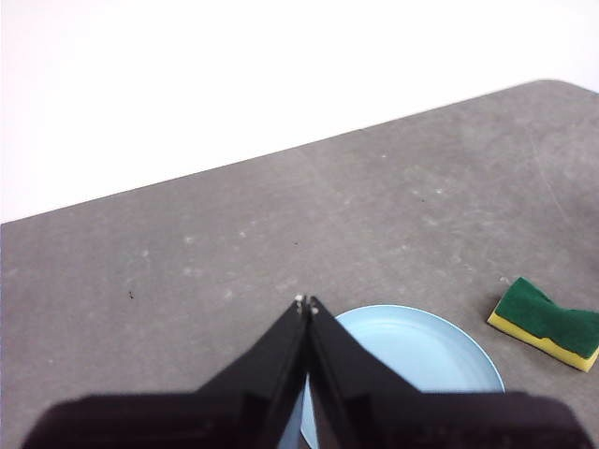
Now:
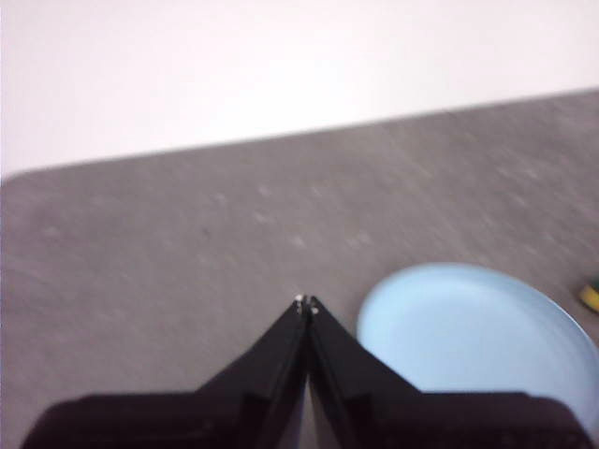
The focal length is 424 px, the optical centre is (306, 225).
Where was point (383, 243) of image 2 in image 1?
[310, 285]
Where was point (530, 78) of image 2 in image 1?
[432, 90]
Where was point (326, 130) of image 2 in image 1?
[247, 161]
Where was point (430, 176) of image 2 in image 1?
[349, 204]
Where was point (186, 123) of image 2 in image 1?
[99, 173]
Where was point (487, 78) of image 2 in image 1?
[393, 95]
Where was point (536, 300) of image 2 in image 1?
[449, 332]
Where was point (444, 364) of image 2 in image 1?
hidden
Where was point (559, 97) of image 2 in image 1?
[460, 105]
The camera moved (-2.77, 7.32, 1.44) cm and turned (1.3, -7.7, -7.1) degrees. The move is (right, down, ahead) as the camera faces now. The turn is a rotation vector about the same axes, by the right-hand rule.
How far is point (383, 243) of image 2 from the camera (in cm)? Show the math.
In image 1: (310, 285)
Lens distortion: small
Corrected for the turn = (310, 285) rotated by (-1.3, 7.7, 7.1) degrees = (359, 299)
Parallax in y = 299 - 243 = 56 px
Pixels from centre = 299 - 225 = 74 px
Depth = (focal length × move down - pixels from centre × move ahead) / parallax = (424 × 7.32 - 74 × 1.44) / 56 = (3103.68 - 106.56) / 56 = 2997.12 / 56 = 53.5 cm
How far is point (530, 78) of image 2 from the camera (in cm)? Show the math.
In image 1: (432, 90)
Lens distortion: small
Corrected for the turn = (432, 90) rotated by (-1.3, 7.7, 7.1) degrees = (512, 115)
Parallax in y = 115 - 78 = 37 px
Pixels from centre = 115 - 225 = -110 px
Depth = (focal length × move down - pixels from centre × move ahead) / parallax = (424 × 7.32 - (-110) × 1.44) / 37 = (3103.68 - (-158.4)) / 37 = 3262.08 / 37 = 88.2 cm
